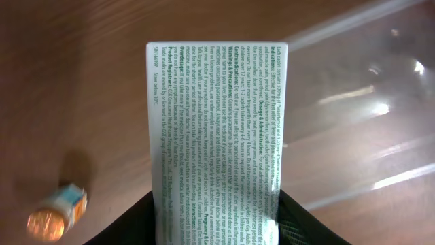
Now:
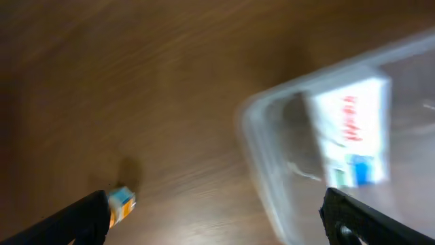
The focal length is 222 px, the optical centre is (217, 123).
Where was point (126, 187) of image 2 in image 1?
[73, 184]
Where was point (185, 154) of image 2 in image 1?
[146, 137]
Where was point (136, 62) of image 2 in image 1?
[72, 29]
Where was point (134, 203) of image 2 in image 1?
[86, 201]
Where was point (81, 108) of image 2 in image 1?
out of view
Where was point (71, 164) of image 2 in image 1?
out of view
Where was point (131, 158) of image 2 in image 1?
[77, 150]
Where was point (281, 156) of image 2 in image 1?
hidden
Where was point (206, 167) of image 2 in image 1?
hidden
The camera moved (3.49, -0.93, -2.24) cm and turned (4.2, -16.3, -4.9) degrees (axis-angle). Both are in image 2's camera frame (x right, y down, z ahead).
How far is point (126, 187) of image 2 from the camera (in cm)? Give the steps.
Match in image 1: (73, 184)
Lens distortion: small
With the camera's turn undone = (73, 184) rotated by (-4.2, 16.3, 4.9) degrees = (144, 184)
Disparity in x = 144 - 126 = 18 px
Pixels from centre = 144 - 217 = -73 px
Depth = (focal length * move right - pixels from centre * move ahead) / disparity = (222 * 3.49 - (-73) * (-2.24)) / 18 = (774.78 - 163.52) / 18 = 611.26 / 18 = 34.0 cm
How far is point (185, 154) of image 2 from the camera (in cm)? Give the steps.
Match in image 1: (146, 137)
Lens distortion: small
With the camera's turn undone = (146, 137) rotated by (-4.2, 16.3, 4.9) degrees = (210, 149)
Disparity in x = 210 - 185 = 25 px
Pixels from centre = 210 - 217 = -7 px
Depth = (focal length * move right - pixels from centre * move ahead) / disparity = (222 * 3.49 - (-7) * (-2.24)) / 25 = (774.78 - 15.68) / 25 = 759.1 / 25 = 30.4 cm
